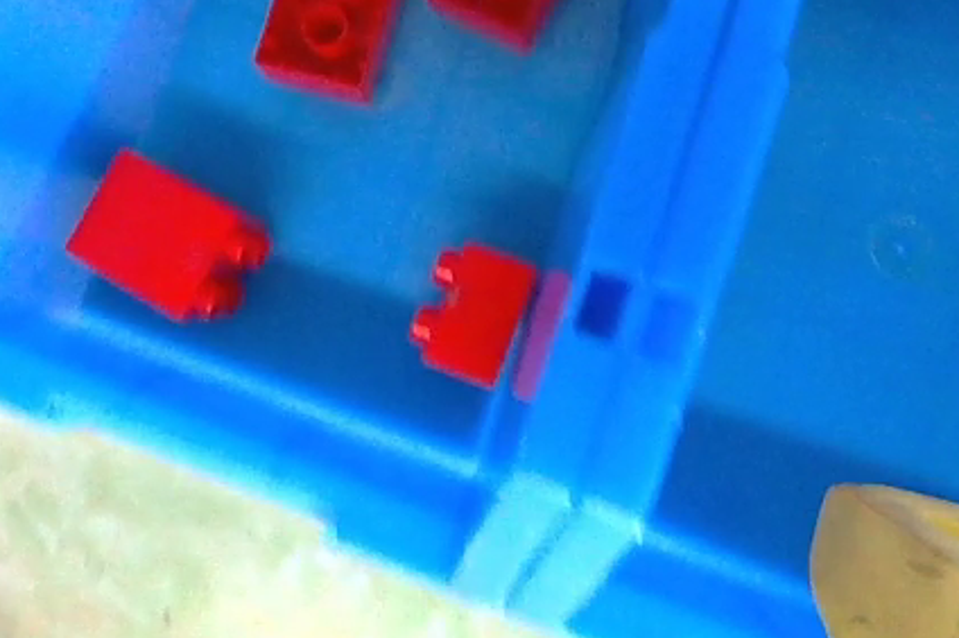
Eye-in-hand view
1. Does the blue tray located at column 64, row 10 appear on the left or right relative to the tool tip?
left
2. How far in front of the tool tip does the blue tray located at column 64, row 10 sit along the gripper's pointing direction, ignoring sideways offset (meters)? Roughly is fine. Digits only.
0.14
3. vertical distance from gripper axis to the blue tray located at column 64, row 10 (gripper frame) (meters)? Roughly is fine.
0.02 up
